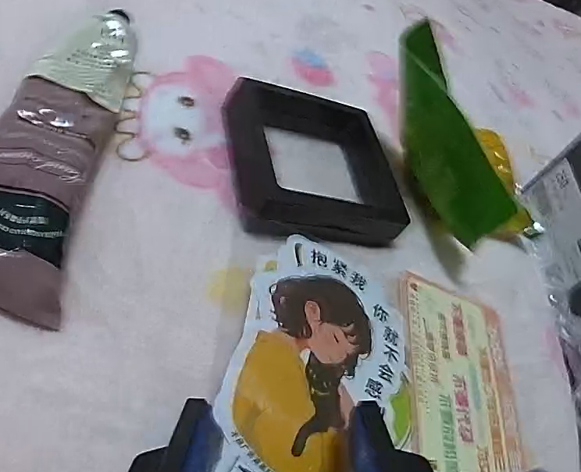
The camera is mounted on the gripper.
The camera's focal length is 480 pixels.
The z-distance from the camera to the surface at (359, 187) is 21 cm.
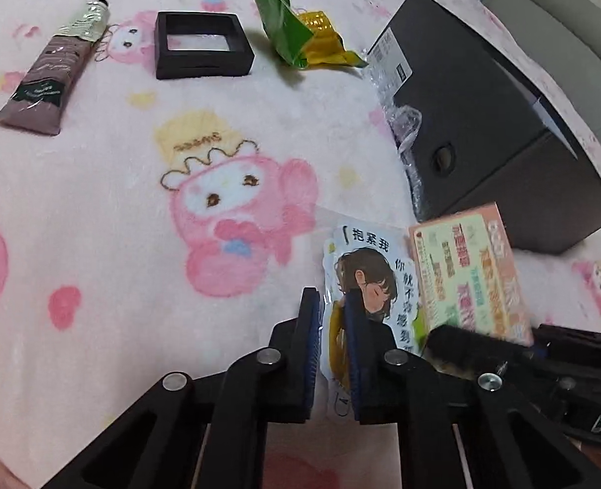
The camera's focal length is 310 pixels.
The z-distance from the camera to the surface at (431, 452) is 5 cm.
